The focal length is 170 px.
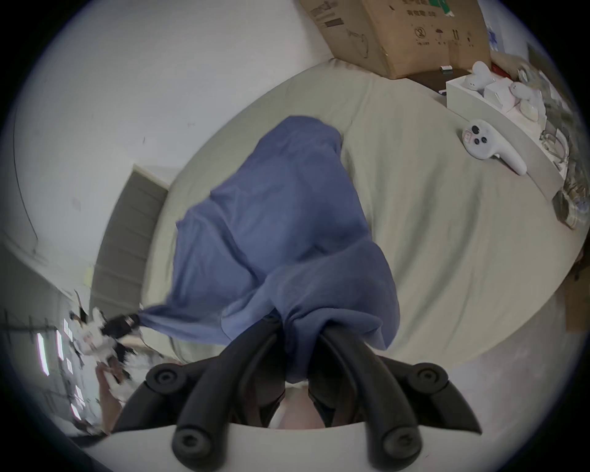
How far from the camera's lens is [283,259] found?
0.27 m

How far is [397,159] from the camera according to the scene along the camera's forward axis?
0.762 feet

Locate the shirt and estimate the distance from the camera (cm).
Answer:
(272, 223), 31.2 cm

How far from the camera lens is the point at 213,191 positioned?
1.543ft

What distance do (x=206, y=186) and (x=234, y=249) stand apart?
370mm

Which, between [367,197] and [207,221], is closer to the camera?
[367,197]

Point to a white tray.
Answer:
[473,93]

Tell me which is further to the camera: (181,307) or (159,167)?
(159,167)

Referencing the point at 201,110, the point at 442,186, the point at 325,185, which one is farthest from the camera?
the point at 201,110

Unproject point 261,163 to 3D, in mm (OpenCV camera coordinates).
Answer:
(-78, -173, 385)

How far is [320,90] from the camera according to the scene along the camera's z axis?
1.480 ft

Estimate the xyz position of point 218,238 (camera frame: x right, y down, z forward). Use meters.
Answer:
(-0.181, 0.005, 0.389)

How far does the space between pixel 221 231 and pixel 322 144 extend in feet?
0.97

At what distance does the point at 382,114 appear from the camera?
27.9cm

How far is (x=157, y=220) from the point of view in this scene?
100.7 cm

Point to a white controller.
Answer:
(488,146)

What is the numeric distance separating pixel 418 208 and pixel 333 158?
0.16 metres

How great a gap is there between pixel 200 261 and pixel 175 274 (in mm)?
171

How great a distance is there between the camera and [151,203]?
3.243 ft

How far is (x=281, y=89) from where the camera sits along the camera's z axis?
65.4 centimetres
